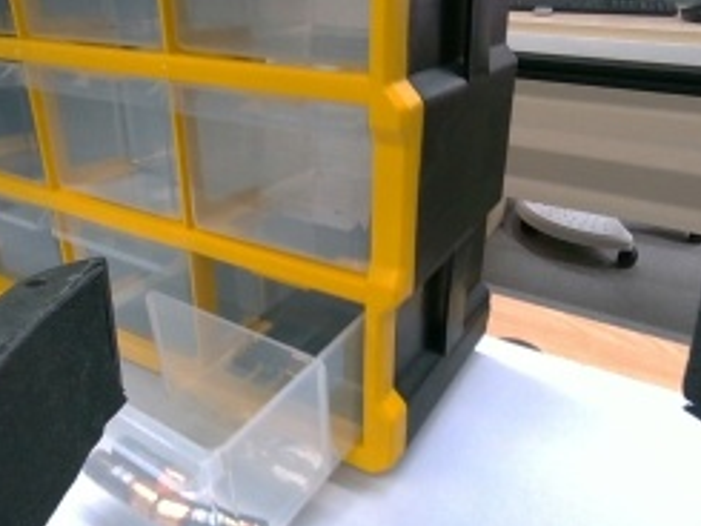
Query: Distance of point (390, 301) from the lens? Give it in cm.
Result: 28.1 cm.
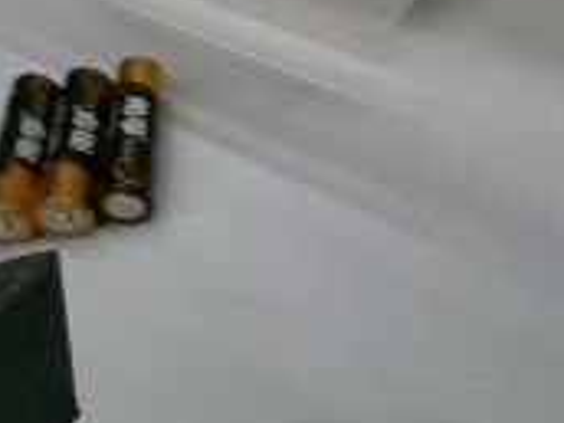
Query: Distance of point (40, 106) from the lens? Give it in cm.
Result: 19.3 cm.
